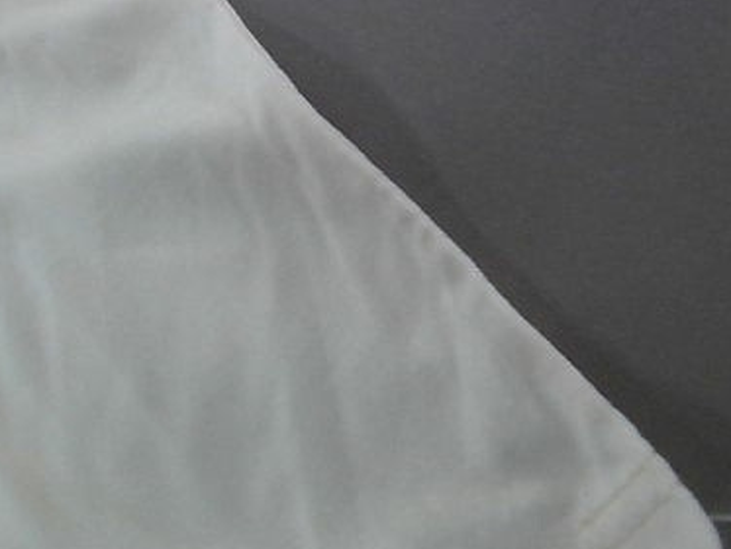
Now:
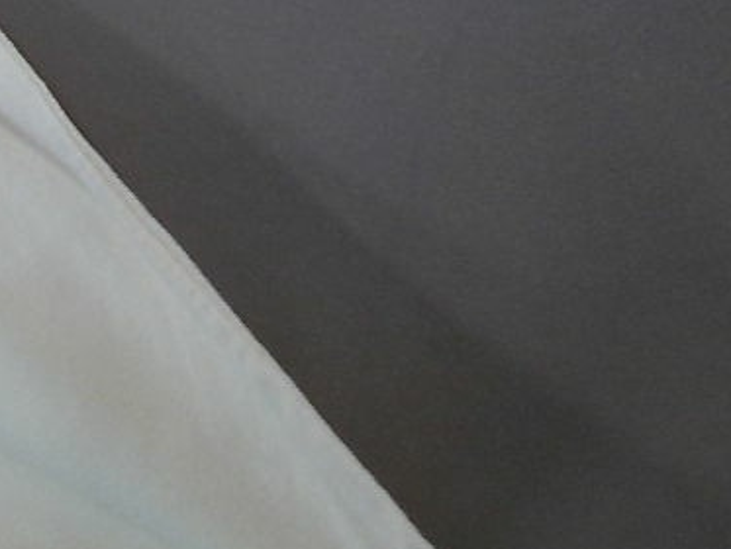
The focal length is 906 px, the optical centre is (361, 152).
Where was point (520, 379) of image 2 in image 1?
[684, 328]
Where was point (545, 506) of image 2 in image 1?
[715, 460]
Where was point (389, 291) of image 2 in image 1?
[539, 238]
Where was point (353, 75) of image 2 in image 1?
[496, 16]
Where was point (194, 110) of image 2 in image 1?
[326, 56]
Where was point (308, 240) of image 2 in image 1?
[450, 186]
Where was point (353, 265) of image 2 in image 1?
[500, 212]
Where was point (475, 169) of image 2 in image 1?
[631, 110]
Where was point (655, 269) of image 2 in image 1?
out of view
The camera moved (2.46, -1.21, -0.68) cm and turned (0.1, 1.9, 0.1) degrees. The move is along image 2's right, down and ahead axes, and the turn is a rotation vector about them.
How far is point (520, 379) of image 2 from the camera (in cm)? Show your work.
Same point in image 1: (684, 328)
Lens distortion: small
With the camera's turn undone = (684, 328) rotated by (-0.1, -1.9, -0.1) degrees = (651, 327)
Shift in x = 651 - 520 = 131 px
Pixels from centre = 651 - 361 = 290 px
Depth = (focal length * move right - pixels from centre * move ahead) / shift = (906 * 2.46 - 290 * (-0.68)) / 131 = (2228.76 - (-197.2)) / 131 = 2425.96 / 131 = 18.5 cm
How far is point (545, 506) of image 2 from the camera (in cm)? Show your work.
Same point in image 1: (715, 460)
Lens distortion: small
With the camera's turn undone = (715, 460) rotated by (-0.1, -1.9, -0.1) degrees = (682, 457)
Shift in x = 682 - 545 = 137 px
Pixels from centre = 682 - 361 = 321 px
Depth = (focal length * move right - pixels from centre * move ahead) / shift = (906 * 2.46 - 321 * (-0.68)) / 137 = (2228.76 - (-218.28)) / 137 = 2447.04 / 137 = 17.9 cm
